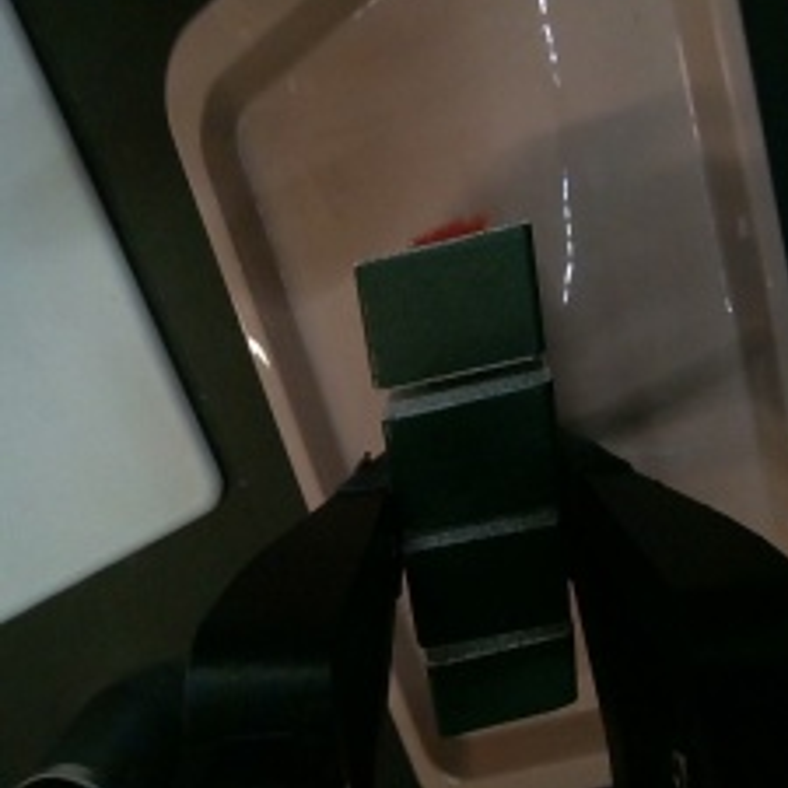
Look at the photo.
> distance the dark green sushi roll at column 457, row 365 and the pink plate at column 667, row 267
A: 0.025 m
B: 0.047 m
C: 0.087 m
C
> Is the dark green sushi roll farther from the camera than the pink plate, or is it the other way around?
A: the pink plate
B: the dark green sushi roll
A
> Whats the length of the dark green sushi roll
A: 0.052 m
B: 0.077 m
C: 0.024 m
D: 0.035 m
D
